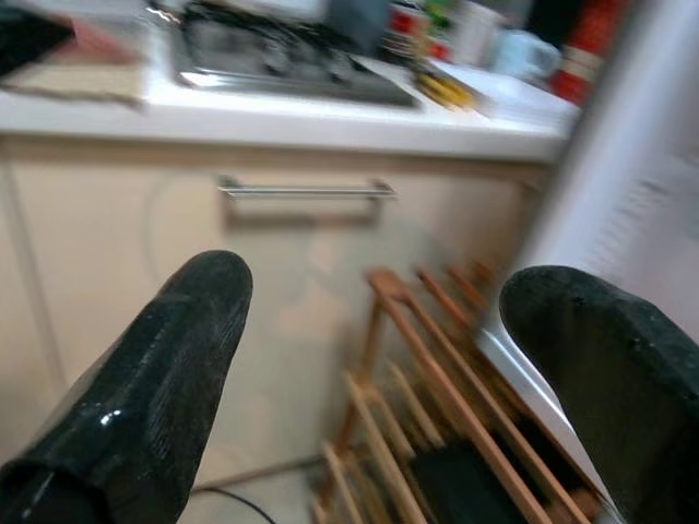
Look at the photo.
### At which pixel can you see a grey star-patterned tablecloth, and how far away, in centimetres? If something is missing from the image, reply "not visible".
not visible

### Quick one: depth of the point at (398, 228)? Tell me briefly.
About 56.6 cm from the camera.

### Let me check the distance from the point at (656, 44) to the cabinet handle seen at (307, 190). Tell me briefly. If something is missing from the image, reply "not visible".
Just about 31.6 cm.

